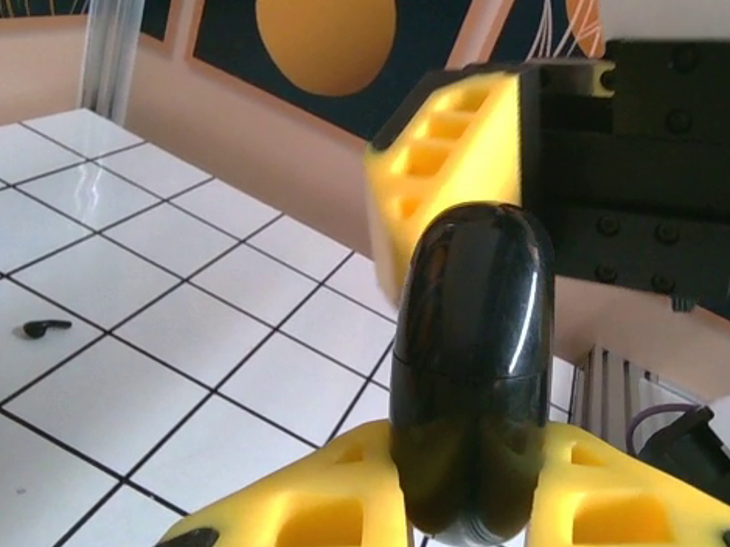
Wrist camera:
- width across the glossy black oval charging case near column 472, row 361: 0.8 inches.
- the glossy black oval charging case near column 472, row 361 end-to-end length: 1.8 inches.
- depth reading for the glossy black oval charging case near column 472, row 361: 2.7 inches.
